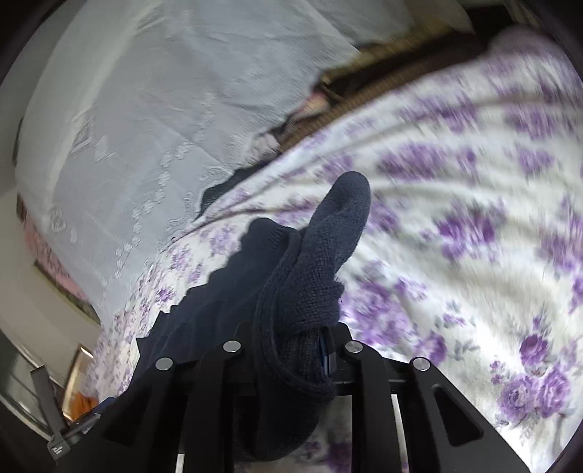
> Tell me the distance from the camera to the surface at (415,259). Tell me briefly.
Close to 12.9 centimeters.
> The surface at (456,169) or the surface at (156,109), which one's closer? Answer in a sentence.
The surface at (456,169) is closer to the camera.
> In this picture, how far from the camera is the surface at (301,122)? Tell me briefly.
48.2 centimeters.
